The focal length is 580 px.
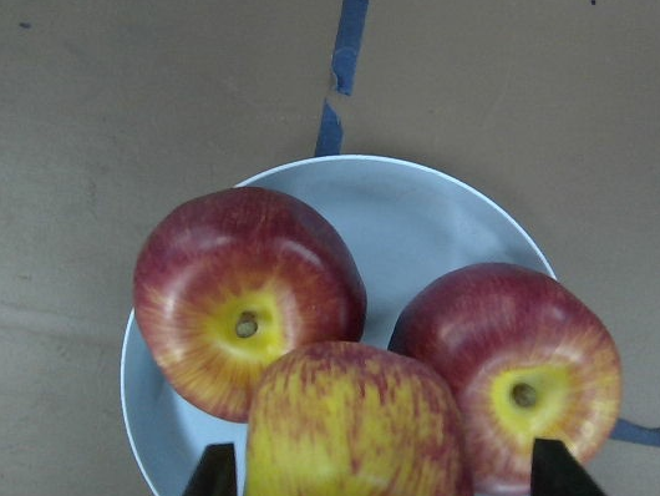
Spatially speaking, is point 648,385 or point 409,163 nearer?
point 409,163

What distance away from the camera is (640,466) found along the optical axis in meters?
0.254

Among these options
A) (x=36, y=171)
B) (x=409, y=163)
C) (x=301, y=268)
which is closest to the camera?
(x=301, y=268)

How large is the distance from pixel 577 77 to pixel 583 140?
0.025 metres

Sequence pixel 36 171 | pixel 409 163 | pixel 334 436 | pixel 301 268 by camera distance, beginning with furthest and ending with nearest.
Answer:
pixel 36 171
pixel 409 163
pixel 301 268
pixel 334 436

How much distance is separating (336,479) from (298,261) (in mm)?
67

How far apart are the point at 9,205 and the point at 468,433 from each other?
0.200 meters

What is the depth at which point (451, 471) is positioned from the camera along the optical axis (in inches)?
5.23

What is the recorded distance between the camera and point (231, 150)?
0.774 feet

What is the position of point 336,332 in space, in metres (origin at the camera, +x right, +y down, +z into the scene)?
(0.002, 0.026, 0.176)

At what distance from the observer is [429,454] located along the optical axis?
131 millimetres

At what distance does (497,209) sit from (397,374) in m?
0.098

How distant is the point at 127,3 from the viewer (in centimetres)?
22.9

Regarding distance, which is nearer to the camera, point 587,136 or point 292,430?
point 292,430

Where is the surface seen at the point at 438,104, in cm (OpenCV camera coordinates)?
(4.4, -5.8, 23.3)

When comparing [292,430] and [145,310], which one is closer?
[292,430]

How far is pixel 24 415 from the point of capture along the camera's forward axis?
25.1 centimetres

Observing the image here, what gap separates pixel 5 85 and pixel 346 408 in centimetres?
19.6

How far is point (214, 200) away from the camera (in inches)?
7.23

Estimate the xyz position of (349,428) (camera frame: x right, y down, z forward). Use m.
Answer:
(0.004, 0.040, 0.128)

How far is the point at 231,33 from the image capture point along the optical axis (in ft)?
0.755

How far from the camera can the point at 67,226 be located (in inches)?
9.45
